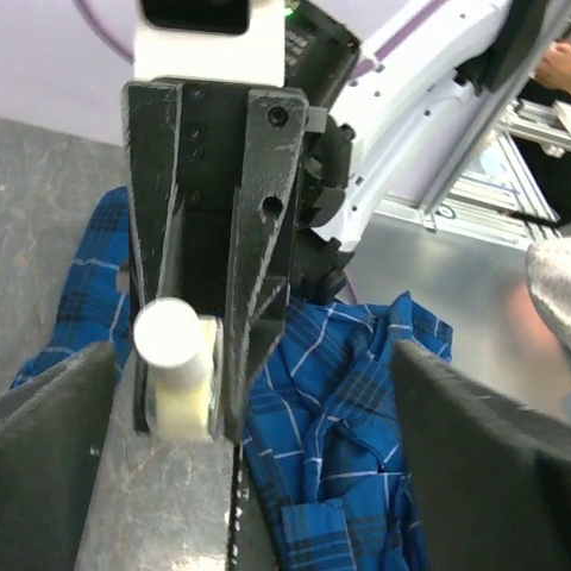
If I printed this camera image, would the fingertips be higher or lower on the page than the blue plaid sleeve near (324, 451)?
Higher.
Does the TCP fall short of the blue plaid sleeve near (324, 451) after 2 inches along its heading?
Yes.
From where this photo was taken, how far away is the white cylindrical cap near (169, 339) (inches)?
4.7
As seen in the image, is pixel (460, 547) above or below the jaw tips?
Below.
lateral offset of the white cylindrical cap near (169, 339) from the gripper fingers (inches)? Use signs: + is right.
-0.8
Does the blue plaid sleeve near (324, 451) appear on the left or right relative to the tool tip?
right
